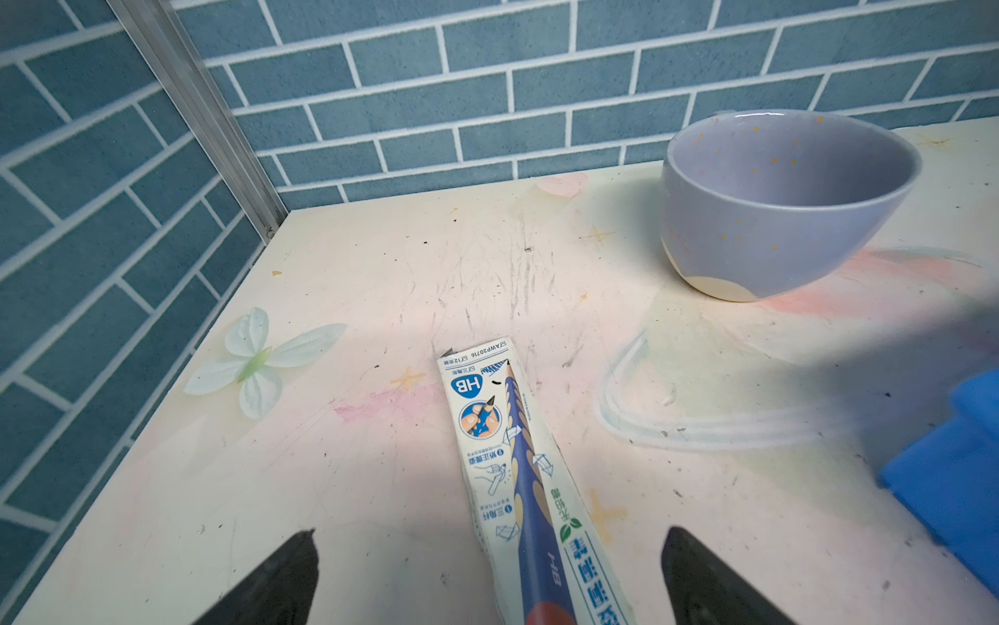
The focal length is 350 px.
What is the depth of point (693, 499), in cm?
16.2
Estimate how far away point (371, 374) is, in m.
0.24
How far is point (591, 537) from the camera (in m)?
0.15
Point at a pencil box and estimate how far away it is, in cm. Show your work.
Pixel: (508, 460)
Opposite edges: (474, 516), (571, 476)
Size in pixels = √((571 - 474)² + (516 - 476)²) = 105 px
Physical size ≈ 4.8 cm
Depth = focal length · physical size / size in pixels = 350 · 4.8 / 105 = 16.0 cm
